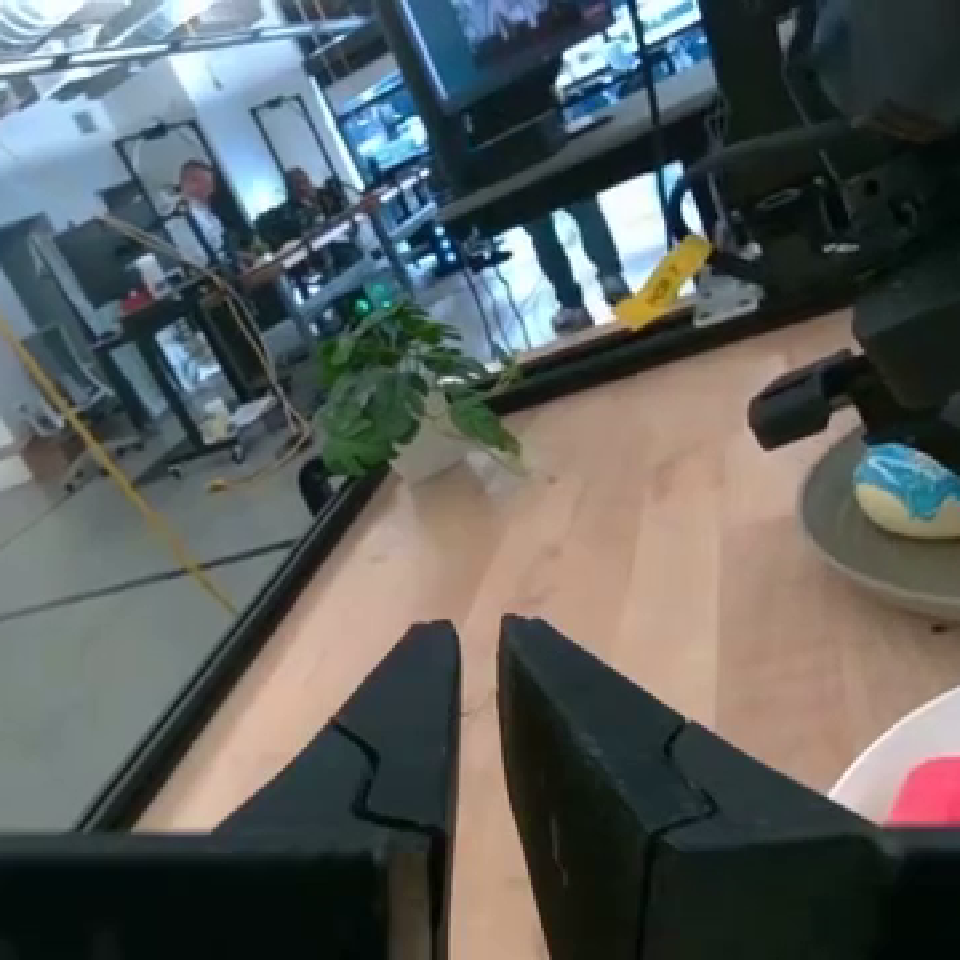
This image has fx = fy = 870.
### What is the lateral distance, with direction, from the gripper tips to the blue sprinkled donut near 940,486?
21.5 centimeters to the right.

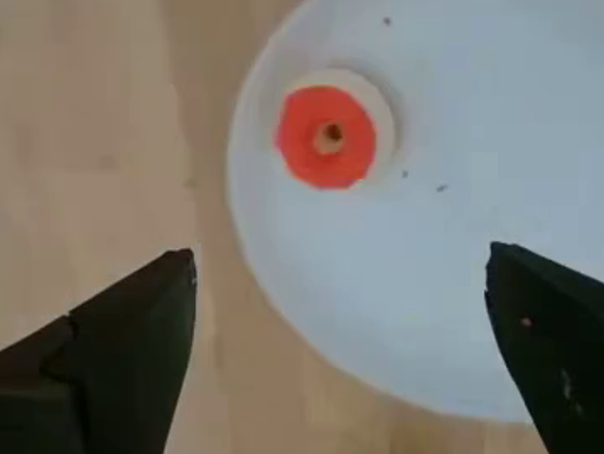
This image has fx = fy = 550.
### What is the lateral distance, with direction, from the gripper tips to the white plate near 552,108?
8.9 centimeters to the right.

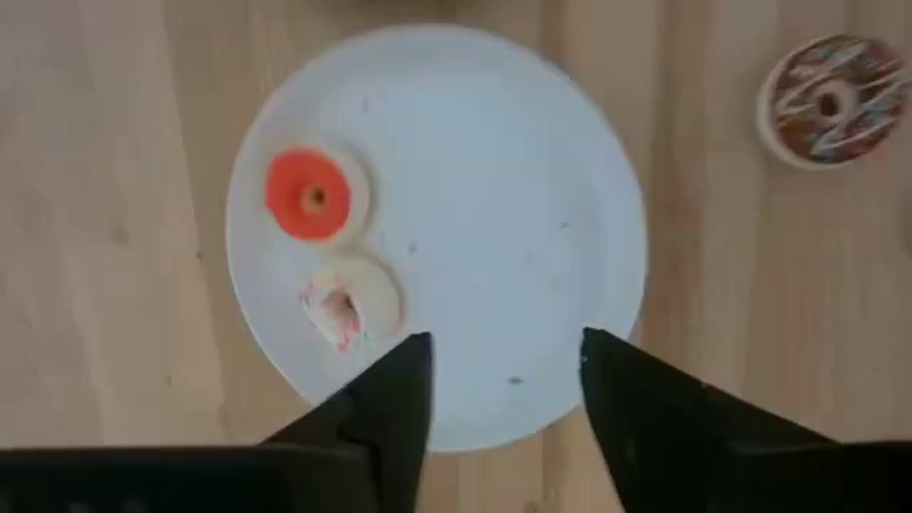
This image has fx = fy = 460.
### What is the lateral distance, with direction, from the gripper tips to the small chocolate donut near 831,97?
13.4 centimeters to the right.

